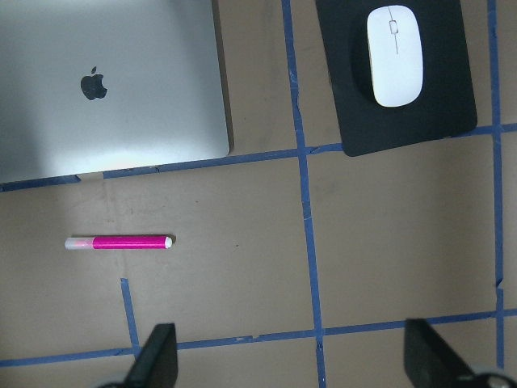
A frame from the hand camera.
Robot: what's my move to the mouse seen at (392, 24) in my own frame, on all axes? Roughly is fine. Reply in plain English. Answer: Looks like 13 cm right, 22 cm up and 28 cm forward.
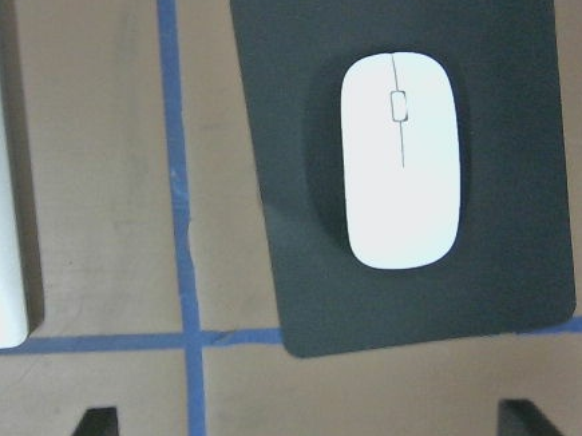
Robot: what's my move to the mouse in my own frame, on all axes? Roughly is fine. Reply in plain English. Answer: Looks like 6 cm right, 8 cm up and 15 cm forward.
